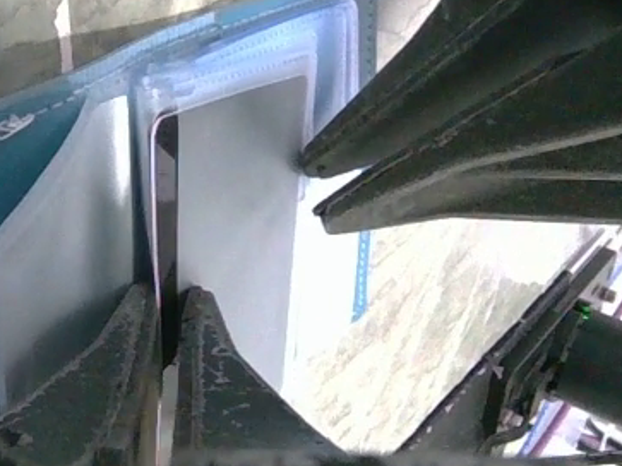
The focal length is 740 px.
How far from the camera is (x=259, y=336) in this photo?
0.190 meters

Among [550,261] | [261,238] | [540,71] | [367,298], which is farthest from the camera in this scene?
[550,261]

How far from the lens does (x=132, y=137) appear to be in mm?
130

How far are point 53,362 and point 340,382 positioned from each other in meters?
0.146

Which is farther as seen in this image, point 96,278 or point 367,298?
point 367,298

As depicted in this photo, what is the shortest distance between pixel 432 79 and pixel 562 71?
0.098ft

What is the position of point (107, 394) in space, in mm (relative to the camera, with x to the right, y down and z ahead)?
(-25, 20, 87)

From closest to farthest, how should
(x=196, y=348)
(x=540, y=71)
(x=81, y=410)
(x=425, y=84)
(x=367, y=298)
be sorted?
(x=81, y=410) < (x=196, y=348) < (x=540, y=71) < (x=425, y=84) < (x=367, y=298)

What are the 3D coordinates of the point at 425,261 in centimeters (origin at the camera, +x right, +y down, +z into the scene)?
(4.2, 1.0, 28.8)

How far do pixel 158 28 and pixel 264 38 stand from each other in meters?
0.030

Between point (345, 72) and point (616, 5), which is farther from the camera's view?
point (345, 72)

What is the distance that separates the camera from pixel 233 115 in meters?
0.155

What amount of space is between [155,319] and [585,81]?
77 millimetres

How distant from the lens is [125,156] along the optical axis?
0.427 feet

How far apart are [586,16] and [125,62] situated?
0.272 feet

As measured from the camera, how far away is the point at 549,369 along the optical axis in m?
0.480

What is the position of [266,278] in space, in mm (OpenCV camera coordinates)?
(-12, 11, 183)

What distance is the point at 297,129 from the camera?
0.576 feet

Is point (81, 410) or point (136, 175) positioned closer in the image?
point (81, 410)

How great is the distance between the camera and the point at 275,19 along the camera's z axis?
0.526ft

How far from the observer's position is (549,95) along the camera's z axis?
12.6 cm

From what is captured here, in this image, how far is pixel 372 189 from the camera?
0.153 metres

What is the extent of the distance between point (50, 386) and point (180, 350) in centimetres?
2.1
